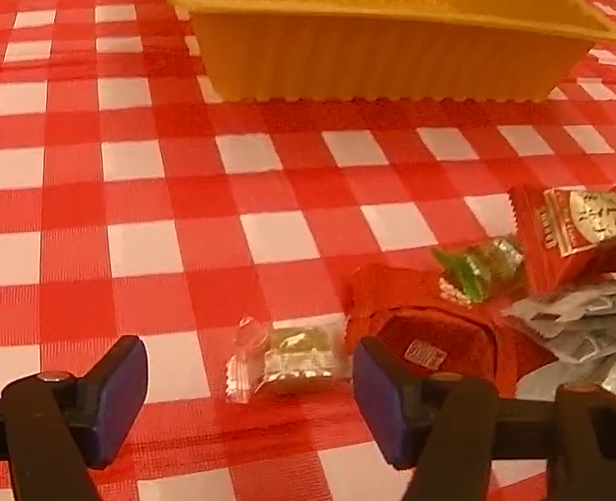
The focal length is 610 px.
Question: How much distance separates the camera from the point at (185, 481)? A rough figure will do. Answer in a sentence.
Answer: From the lens, the point at (185, 481) is about 0.17 m away.

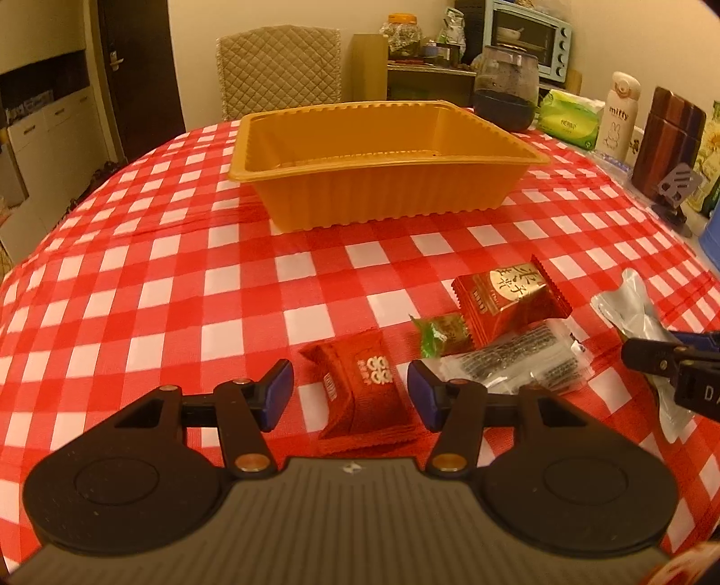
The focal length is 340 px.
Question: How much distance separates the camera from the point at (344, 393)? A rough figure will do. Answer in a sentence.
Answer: From the lens, the point at (344, 393) is about 0.14 m away.

